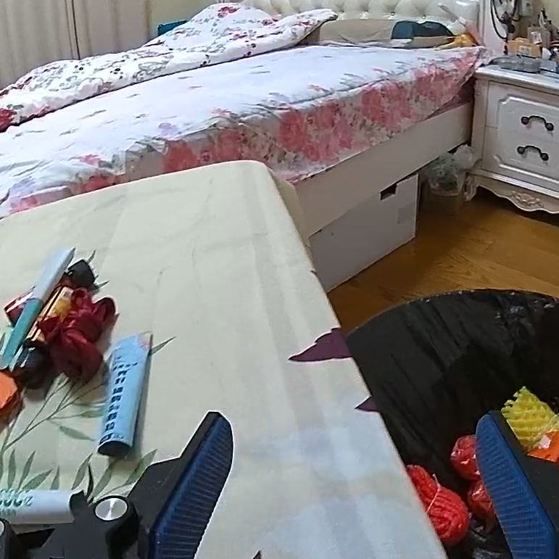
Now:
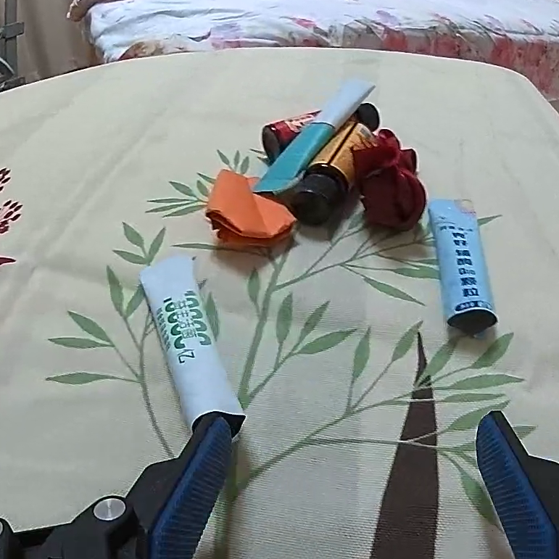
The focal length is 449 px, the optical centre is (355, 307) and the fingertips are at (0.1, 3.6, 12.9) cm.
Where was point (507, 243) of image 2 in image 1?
[174, 365]
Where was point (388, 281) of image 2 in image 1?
[75, 426]
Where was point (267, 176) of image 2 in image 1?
[5, 354]
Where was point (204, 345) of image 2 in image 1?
out of view
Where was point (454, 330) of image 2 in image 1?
[111, 458]
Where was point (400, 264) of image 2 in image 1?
[87, 408]
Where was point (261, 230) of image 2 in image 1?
out of view
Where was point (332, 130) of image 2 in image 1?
[41, 303]
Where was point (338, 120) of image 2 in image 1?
[46, 291]
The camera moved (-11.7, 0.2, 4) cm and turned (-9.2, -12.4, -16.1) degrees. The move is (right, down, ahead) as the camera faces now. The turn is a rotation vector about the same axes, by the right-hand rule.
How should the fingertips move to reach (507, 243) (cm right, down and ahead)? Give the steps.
In image 1: (174, 365)
Lens distortion: too large to triangulate
Depth ~ 19.7 cm
Right of the camera ~ 7.0 cm
Down from the camera ~ -3.0 cm
Offset = (right, down, depth) - fingertips = (7.0, -3.0, 19.7) - (0.1, 3.6, 12.9) = (6.9, -6.6, 6.8) cm
Between the fingers? no
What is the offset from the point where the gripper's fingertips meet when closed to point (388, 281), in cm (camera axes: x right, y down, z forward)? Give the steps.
In image 1: (75, 426)
Lens distortion: too large to triangulate
Depth ~ 17.8 cm
Right of the camera = (x - centre x) * depth / focal length = (388 - 355) * 17.8 / 449 = 1.3 cm
Down from the camera = (y - centre y) * depth / focal length = (281 - 307) * 17.8 / 449 = -1.0 cm
Offset = (right, down, depth) - fingertips = (1.3, -1.0, 17.8) - (0.1, 3.6, 12.9) = (1.2, -4.6, 4.9) cm
Between the fingers? no
